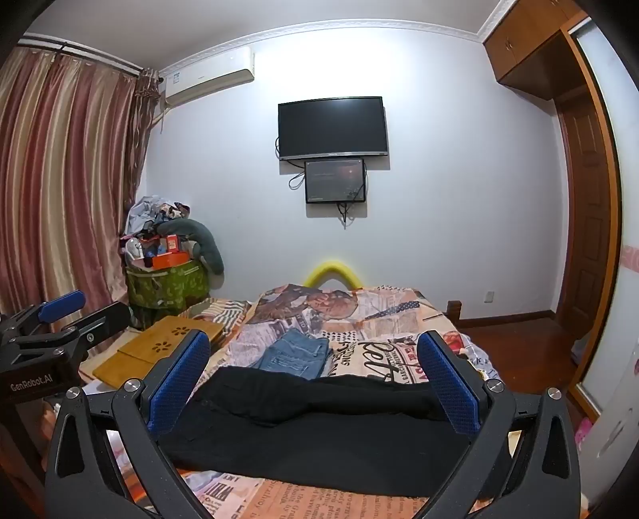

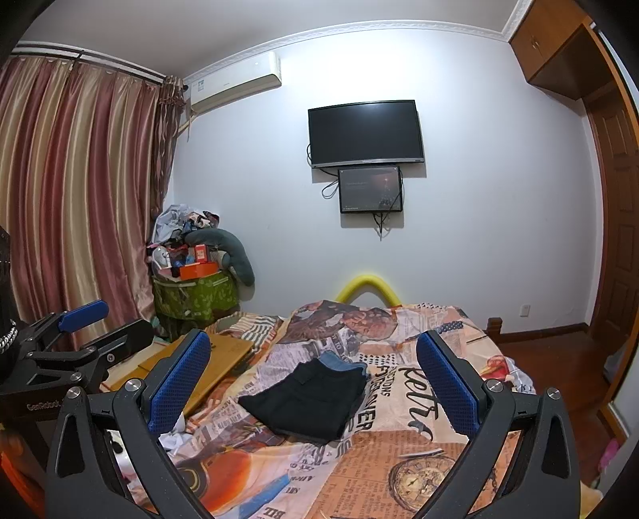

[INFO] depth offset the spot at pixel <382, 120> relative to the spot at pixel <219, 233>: -35.6 cm.
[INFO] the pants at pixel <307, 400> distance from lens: 52.2 cm.
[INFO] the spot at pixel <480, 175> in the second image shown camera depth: 125.7 cm.
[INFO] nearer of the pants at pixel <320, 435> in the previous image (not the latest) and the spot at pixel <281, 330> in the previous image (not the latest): The pants at pixel <320, 435> in the previous image (not the latest).
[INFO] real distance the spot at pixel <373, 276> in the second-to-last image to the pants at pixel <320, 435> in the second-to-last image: 143.0 cm.
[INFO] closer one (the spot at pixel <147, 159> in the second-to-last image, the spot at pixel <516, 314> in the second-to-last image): The spot at pixel <516, 314> in the second-to-last image.
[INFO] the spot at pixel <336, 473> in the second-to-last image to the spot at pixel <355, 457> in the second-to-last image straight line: 4.2 cm.
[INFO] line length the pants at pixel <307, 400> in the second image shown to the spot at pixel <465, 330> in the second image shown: 52.4 cm.
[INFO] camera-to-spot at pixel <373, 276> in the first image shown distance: 169.4 cm.
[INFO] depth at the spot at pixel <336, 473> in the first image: 26.3 cm.
